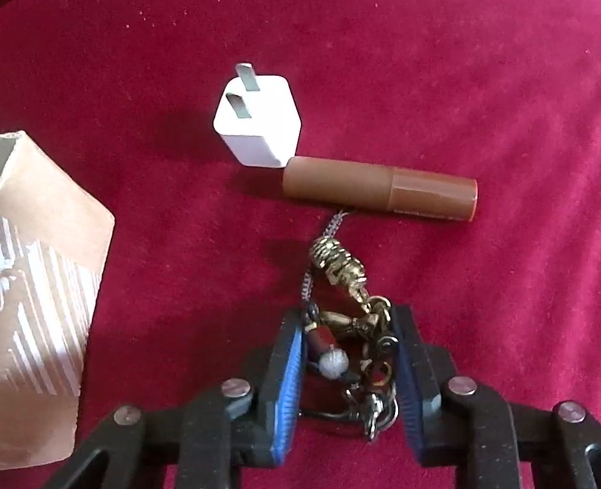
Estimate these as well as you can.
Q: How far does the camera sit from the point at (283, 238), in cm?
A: 14.1 centimeters
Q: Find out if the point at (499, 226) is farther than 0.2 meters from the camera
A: nope
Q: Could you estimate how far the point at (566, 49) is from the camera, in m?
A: 0.149 meters
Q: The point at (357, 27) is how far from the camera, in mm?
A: 170 millimeters
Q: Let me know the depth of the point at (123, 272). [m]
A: 0.147 meters
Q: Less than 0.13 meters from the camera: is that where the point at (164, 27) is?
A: nope
